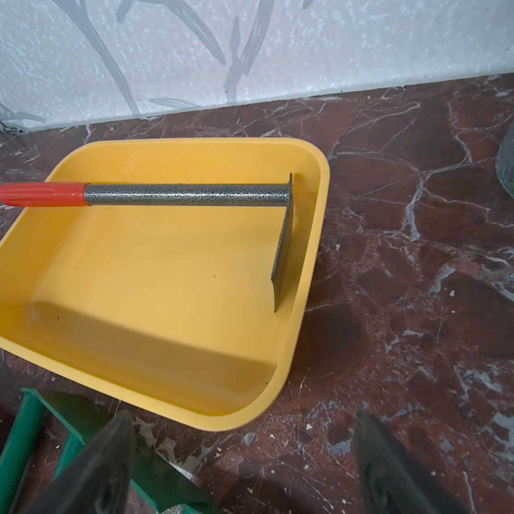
The sideways direction that takes the gripper toward the red handle near (15, 193) is left.
If the shallow yellow plastic storage box near (129, 297) were picked up and set down at the red handle near (15, 193), it would have traveled across the image to the left.
Sliding the shallow yellow plastic storage box near (129, 297) over to the red handle near (15, 193) would move it in the image in this vertical direction: up.
